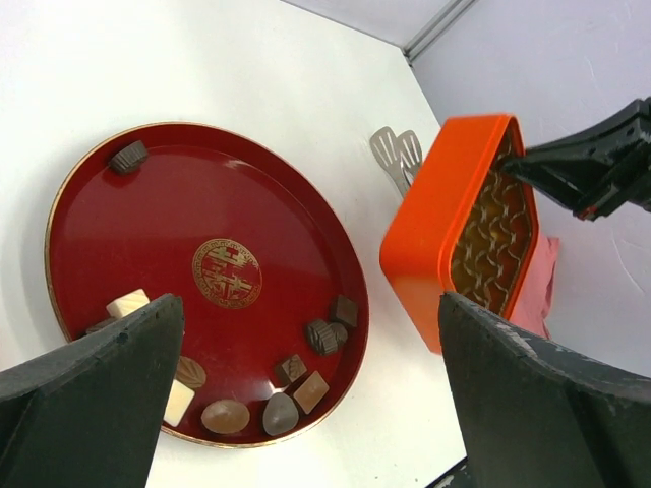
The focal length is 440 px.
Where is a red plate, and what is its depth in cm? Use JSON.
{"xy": [214, 207], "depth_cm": 42.6}
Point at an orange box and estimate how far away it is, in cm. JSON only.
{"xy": [462, 266], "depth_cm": 40.6}
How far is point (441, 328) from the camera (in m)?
0.14
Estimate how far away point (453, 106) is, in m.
0.91
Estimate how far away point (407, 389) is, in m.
0.48
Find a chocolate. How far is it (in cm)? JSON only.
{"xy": [309, 393], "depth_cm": 37.5}
